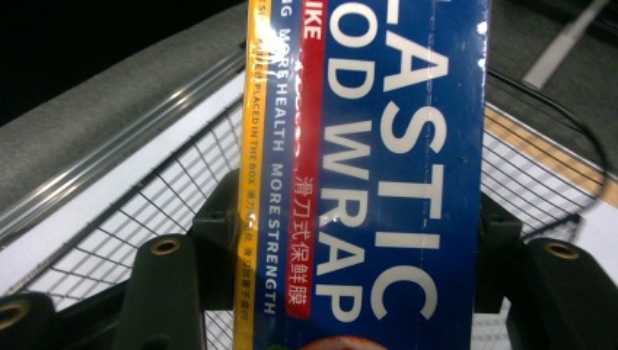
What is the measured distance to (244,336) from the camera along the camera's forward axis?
6.1 centimetres

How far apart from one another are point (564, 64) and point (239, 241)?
5.247 ft

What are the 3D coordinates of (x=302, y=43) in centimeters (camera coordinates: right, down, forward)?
(-0.1, -2.5, 6.0)

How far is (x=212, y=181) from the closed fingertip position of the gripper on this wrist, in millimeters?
253

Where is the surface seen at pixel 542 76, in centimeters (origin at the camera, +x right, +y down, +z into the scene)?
(87.7, -36.7, 117.5)

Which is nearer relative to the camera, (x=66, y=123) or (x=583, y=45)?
(x=66, y=123)

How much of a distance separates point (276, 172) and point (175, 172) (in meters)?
0.315

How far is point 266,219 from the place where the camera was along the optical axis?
61 mm

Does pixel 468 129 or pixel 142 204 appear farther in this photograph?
pixel 142 204

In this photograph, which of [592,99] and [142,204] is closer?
[142,204]

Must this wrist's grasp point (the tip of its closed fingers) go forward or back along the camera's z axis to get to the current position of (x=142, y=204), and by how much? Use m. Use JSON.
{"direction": "forward", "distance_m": 0.215}

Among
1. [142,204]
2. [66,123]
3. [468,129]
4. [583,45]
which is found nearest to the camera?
[468,129]

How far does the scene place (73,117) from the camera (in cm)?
98.9

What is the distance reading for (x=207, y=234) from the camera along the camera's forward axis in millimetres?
62

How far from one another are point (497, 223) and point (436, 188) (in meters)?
0.016

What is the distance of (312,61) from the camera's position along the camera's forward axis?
6.0 cm

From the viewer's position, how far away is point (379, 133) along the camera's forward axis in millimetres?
59

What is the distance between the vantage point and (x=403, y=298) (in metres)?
0.060

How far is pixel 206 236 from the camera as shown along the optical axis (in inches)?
2.47

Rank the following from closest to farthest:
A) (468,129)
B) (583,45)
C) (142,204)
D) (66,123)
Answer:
(468,129)
(142,204)
(66,123)
(583,45)

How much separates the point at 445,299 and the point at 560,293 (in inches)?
0.70

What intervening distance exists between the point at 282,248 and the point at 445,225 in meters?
0.031

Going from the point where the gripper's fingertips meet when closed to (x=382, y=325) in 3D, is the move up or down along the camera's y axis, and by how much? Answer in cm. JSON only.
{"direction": "down", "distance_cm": 2.2}

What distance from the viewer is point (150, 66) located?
3.596ft

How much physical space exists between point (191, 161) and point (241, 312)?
0.305 m

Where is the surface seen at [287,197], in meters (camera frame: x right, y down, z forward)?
(-0.004, 0.004, 0.060)

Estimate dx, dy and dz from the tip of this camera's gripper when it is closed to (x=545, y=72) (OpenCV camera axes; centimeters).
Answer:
(88.7, -39.3, 107.4)
